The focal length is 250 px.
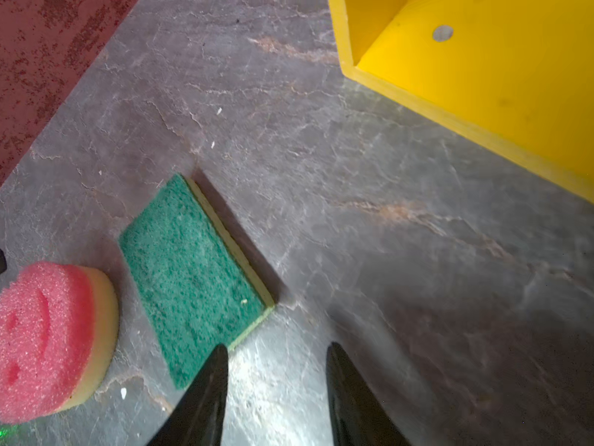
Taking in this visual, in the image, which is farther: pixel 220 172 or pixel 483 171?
pixel 220 172

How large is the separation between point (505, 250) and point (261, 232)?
0.414 ft

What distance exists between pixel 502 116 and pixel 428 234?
2.40 inches

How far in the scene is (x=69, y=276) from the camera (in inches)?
6.59

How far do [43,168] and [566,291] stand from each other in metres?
0.454

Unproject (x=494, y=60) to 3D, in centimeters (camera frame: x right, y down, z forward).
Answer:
(9.7, -7.6, 13.3)

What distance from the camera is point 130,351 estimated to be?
17.5cm

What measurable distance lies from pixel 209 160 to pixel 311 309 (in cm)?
13.1

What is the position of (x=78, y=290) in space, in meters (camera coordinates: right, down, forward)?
(-0.159, 0.046, 0.167)

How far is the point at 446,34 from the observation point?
144mm

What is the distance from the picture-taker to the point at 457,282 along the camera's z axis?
0.128 meters

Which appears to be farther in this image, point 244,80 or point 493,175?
point 244,80

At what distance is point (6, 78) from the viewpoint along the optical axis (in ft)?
0.928

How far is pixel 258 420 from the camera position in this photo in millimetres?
139

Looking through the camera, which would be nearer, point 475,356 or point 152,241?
point 475,356

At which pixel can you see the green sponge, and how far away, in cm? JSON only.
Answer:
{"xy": [191, 278], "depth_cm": 15.4}

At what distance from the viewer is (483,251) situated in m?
0.128

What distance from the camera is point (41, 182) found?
0.871ft
